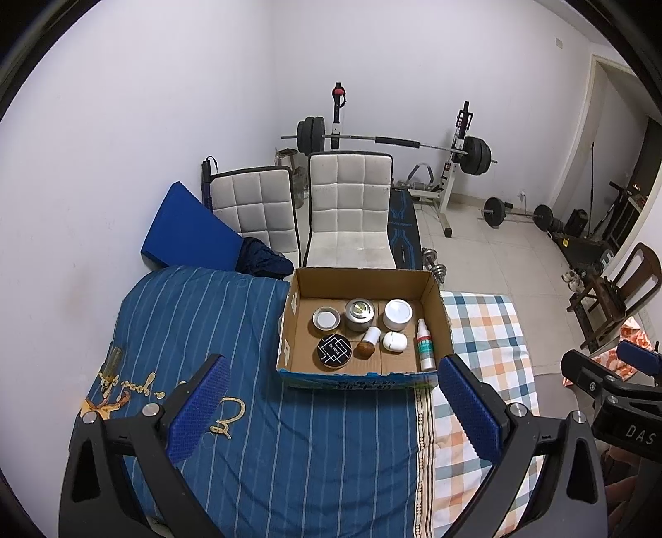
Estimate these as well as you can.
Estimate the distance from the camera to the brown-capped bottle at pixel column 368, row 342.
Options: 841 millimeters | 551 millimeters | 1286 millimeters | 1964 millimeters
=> 551 millimeters
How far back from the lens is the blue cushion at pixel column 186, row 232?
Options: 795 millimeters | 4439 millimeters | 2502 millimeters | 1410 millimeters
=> 795 millimeters
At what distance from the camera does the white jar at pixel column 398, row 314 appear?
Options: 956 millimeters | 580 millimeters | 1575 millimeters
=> 580 millimeters
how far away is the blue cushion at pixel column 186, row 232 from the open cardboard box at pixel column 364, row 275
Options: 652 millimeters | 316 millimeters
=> 652 millimeters
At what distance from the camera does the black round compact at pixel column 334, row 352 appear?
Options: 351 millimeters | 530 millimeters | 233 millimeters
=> 530 millimeters
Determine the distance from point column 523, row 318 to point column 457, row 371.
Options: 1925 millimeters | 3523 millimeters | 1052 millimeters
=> 1925 millimeters
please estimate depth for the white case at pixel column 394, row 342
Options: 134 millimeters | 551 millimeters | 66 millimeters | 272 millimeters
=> 551 millimeters
